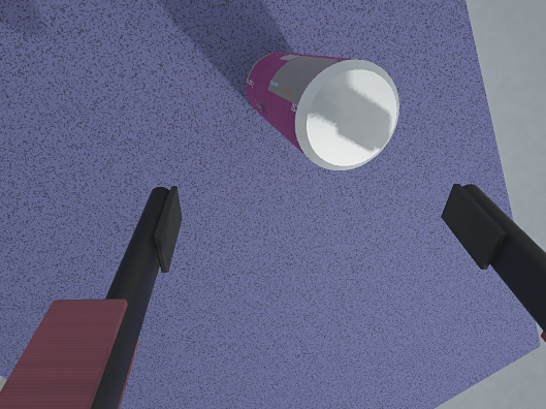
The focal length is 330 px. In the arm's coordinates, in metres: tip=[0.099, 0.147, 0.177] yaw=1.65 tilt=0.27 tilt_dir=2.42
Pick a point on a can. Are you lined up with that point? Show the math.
Can: pixel (326, 105)
Going straight down, the gripper lands at: (244, 118)
Gap right in the picture ≈ 0.014 m
Gap up in the picture ≈ 0.034 m
Picture right, in the arm's axes = (cos(yaw), sin(yaw)) = (cos(1.65), sin(1.65)) = (-0.079, 0.997)
Picture up, in the arm's axes = (-sin(yaw), cos(yaw)) = (-0.997, -0.079)
Move = gap right × picture right + gap up × picture up = 0.014 × (-0.079, 0.997) + 0.034 × (-0.997, -0.079) = (-0.035, 0.011) m
Goal = tip + move = (0.099, 0.147) + (-0.035, 0.011) = (0.064, 0.158) m
Length of the move = √((-0.035)² + 0.011²) = 0.037 m
Lined up (within 0.02 m)? 0.037 ≥ 0.02, so no
